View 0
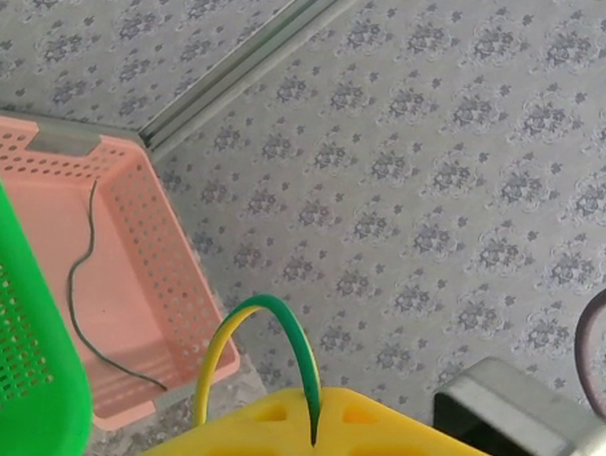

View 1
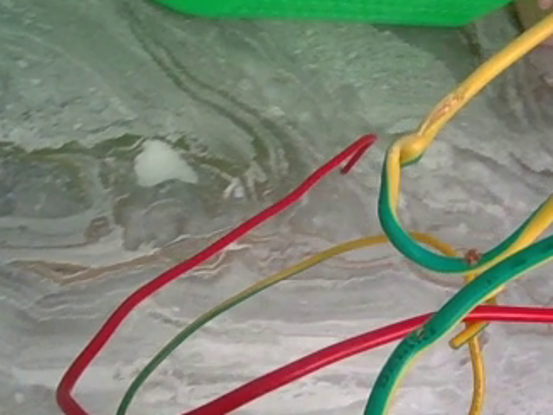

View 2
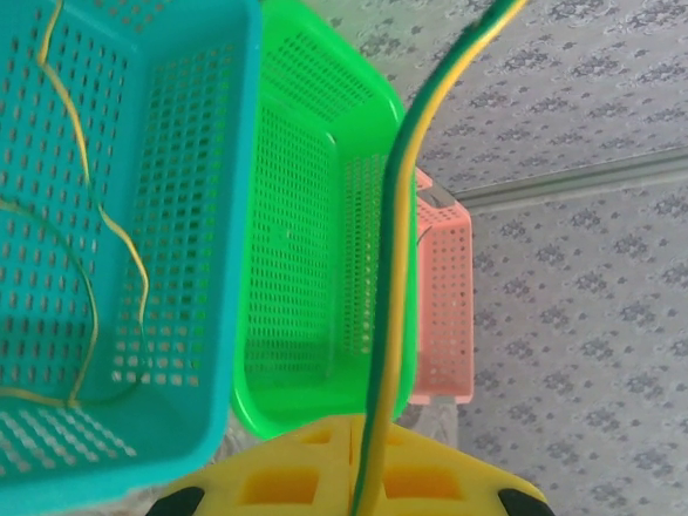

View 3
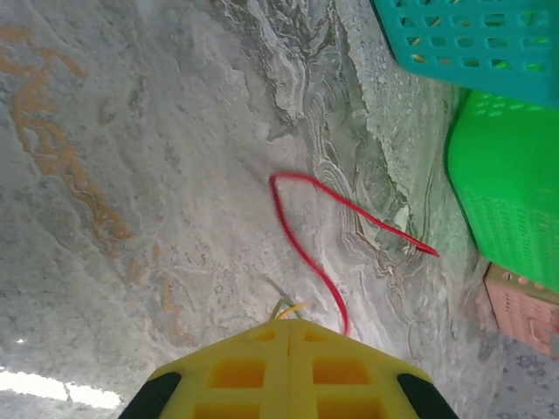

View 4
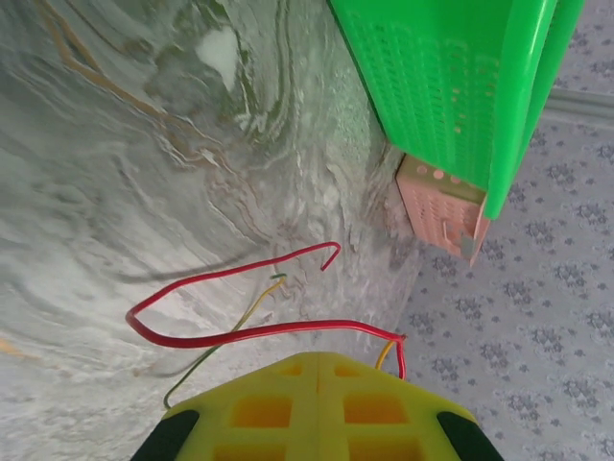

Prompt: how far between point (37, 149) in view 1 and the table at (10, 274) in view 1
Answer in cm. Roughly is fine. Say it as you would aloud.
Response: Four centimetres

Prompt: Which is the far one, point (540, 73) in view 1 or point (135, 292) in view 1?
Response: Point (540, 73) in view 1

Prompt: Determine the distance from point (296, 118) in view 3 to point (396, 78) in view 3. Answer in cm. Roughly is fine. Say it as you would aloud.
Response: Nine centimetres

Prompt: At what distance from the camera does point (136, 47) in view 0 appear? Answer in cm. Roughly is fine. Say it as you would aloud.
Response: Sixty-four centimetres

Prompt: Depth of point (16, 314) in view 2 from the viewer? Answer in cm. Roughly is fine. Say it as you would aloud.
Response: Twenty-nine centimetres

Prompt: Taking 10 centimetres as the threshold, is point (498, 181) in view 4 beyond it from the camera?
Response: Yes

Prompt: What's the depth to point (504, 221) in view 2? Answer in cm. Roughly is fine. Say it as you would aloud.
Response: Ninety-two centimetres

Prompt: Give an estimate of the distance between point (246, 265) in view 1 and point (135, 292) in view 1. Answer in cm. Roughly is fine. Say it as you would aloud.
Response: Four centimetres

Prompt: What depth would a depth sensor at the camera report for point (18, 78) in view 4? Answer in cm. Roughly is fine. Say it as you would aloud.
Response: Nine centimetres

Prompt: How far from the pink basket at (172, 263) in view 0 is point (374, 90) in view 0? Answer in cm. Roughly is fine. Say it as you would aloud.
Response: Thirty-six centimetres

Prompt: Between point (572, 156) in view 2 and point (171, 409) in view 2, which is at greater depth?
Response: Point (572, 156) in view 2

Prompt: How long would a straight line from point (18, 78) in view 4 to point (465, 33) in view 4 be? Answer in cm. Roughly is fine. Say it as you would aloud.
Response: Thirteen centimetres

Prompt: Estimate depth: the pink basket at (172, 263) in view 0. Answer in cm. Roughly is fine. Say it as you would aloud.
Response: Sixty-one centimetres

